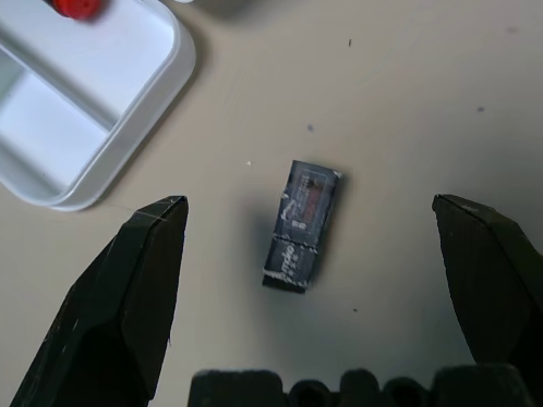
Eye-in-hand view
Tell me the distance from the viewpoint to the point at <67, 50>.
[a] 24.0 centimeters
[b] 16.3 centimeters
[b]
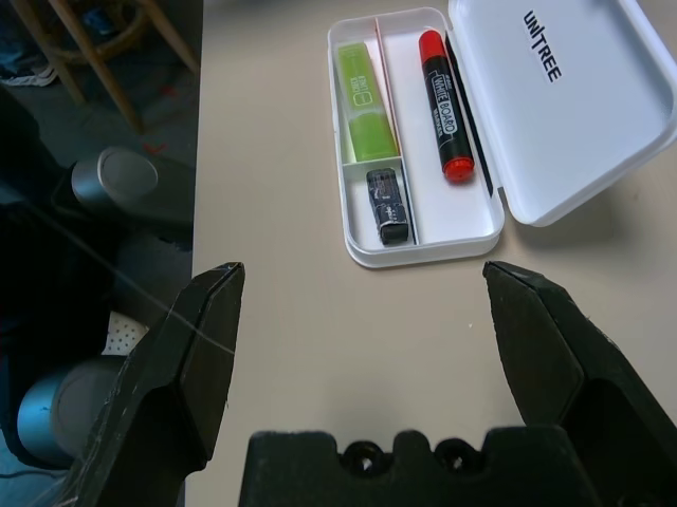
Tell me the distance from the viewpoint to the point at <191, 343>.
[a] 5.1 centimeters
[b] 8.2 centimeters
[b]
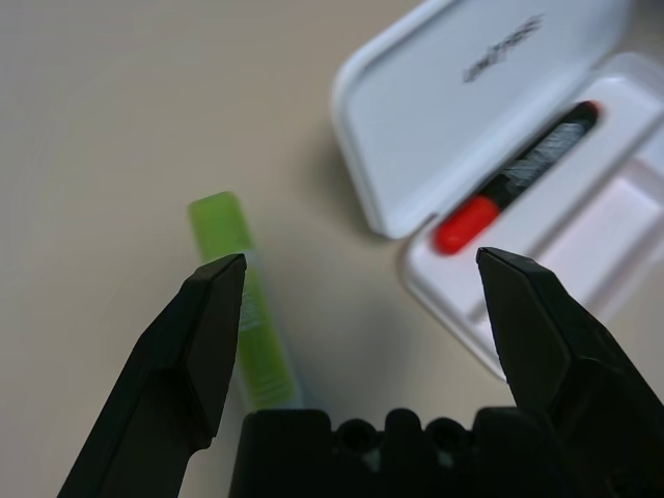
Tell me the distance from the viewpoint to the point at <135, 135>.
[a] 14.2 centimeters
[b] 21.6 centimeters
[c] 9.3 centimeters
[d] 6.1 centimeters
[b]
